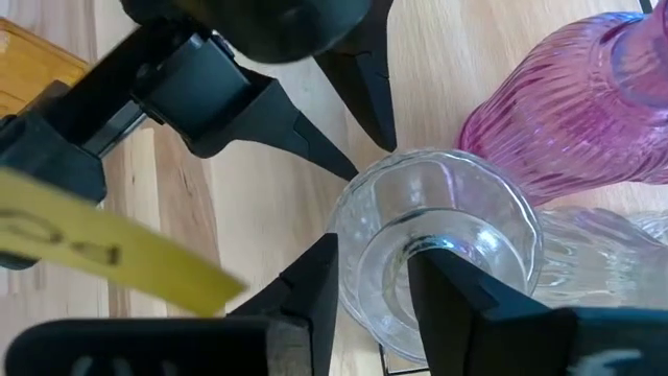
**Question:** If a laser dot intended for the yellow tag at (54, 229) fell on the slim pink vase at (569, 128), would the dot be off to the left or right of where it should be?
**Answer:** right

**Question:** First claim: the yellow tag at (54, 229) is nearer the camera than the slim pink vase at (569, 128). Second claim: the slim pink vase at (569, 128) is nearer the camera than the yellow tag at (54, 229). Which is true, the first claim or the second claim?
**Answer:** the first claim

**Question:** If the two objects were actually the same size, which would look smaller in the image, the yellow tag at (54, 229) or the slim pink vase at (569, 128)?
**Answer:** the slim pink vase

**Question:** If the robot turns its camera a little to the left, does the yellow tag at (54, 229) move toward the middle of the view?
**Answer:** yes

